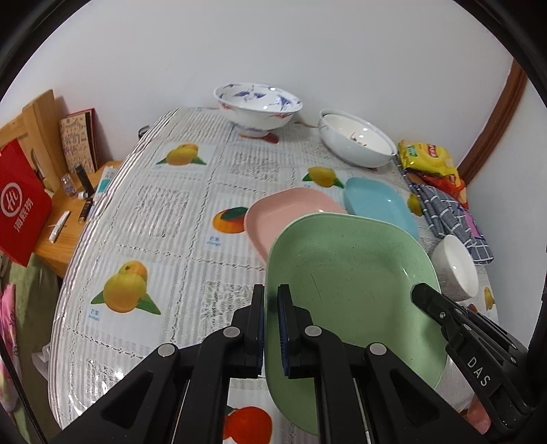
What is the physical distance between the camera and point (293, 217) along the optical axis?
0.277 m

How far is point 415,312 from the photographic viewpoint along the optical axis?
134mm

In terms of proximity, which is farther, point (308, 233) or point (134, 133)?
point (134, 133)

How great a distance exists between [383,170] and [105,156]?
2.769 feet

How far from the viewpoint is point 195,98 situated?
41.9 centimetres

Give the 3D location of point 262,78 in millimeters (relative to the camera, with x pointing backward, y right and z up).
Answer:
(-391, -19, 376)

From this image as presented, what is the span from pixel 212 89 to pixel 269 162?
275mm

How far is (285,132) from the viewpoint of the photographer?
432 mm

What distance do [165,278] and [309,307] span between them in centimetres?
15.6

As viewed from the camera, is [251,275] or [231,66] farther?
[231,66]

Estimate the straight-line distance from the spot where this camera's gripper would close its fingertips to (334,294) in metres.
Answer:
0.047

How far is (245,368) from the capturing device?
6.5 centimetres

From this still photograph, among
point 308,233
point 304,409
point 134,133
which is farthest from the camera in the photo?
point 134,133

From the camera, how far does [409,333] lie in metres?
0.129

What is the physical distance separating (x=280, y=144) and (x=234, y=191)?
17.5cm

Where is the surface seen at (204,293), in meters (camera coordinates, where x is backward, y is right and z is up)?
(-0.207, -0.068, -0.057)

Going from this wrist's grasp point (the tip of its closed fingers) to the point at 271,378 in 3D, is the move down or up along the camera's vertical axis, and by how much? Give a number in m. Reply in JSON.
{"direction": "down", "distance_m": 0.036}

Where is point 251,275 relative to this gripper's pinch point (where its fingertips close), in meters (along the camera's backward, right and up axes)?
(-0.099, -0.021, -0.006)

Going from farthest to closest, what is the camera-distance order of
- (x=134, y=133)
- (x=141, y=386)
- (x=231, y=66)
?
(x=134, y=133) > (x=231, y=66) > (x=141, y=386)

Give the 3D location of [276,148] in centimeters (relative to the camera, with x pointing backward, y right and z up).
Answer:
(-38.0, 1.1, 17.2)

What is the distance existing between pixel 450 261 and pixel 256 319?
0.317 metres

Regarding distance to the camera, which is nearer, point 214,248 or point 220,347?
point 220,347

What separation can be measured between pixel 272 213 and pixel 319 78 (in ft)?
1.261

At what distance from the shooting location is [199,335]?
0.593 feet

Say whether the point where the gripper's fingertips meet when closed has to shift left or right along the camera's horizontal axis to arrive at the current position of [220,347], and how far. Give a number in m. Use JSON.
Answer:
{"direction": "left", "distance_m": 0.018}

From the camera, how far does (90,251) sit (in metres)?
0.193

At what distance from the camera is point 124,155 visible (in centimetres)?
52.4
